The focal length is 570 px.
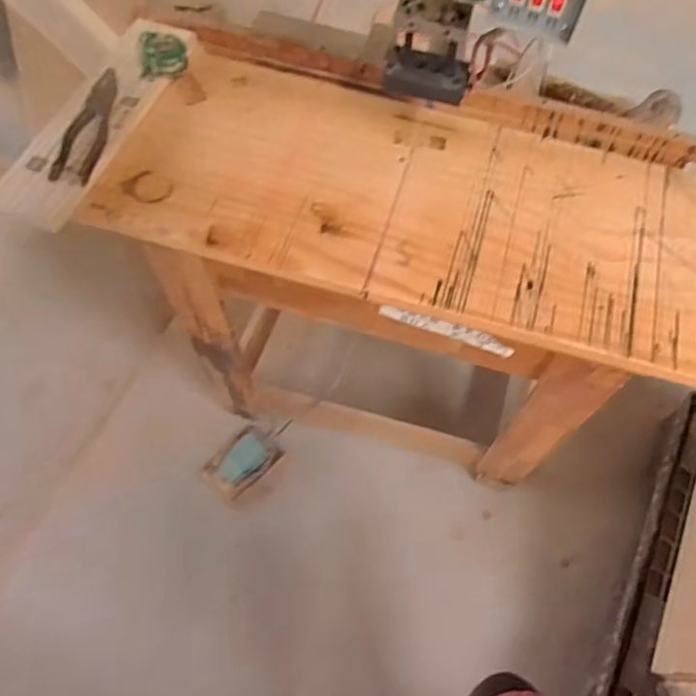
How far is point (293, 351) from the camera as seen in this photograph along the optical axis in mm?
1469

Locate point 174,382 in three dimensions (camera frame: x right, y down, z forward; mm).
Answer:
(-424, 90, 1435)

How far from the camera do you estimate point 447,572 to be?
1288mm

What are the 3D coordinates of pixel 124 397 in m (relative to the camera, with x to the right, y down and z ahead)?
(-0.538, 0.124, 1.421)

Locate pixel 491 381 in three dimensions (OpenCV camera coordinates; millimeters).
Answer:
(382, 89, 1464)

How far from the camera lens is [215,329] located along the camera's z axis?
40.32 inches

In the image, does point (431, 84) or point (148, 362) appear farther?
point (148, 362)

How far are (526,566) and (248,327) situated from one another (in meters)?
0.856

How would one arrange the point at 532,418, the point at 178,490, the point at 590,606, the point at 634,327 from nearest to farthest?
the point at 634,327, the point at 532,418, the point at 590,606, the point at 178,490

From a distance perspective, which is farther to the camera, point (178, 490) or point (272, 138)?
point (178, 490)

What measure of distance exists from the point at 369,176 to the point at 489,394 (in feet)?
2.898

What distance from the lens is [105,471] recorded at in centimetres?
137.2

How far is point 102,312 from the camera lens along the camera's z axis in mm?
1398

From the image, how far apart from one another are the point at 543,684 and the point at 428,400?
2.267 feet

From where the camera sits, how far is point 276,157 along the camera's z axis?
75.0 cm

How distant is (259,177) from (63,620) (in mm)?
1059

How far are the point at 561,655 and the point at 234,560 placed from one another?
0.771 m

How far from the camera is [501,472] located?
1.260 metres

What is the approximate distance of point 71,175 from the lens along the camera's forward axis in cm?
70.1

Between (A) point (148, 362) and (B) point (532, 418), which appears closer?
(B) point (532, 418)

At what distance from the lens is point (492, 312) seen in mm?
640

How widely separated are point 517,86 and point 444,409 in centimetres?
80.4

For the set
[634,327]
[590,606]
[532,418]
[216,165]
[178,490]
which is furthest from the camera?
[178,490]
